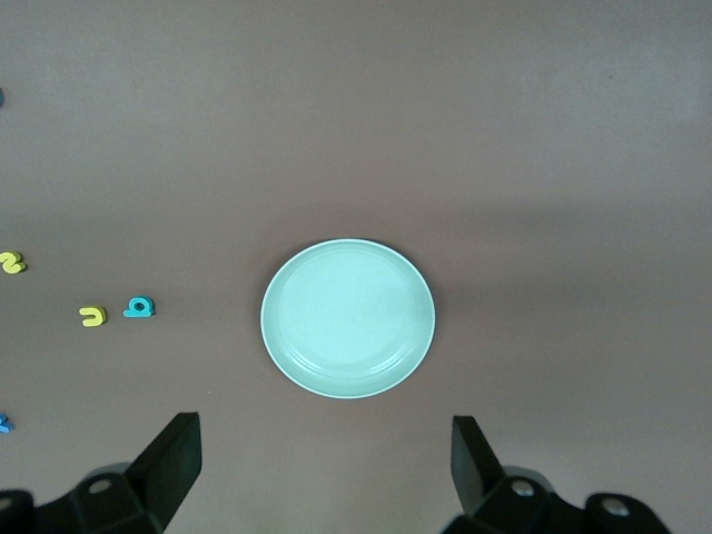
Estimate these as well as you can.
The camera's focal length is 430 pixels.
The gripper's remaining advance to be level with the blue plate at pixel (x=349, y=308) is 34.3 centimetres.
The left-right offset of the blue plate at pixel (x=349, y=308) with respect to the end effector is 0.4 centimetres right.
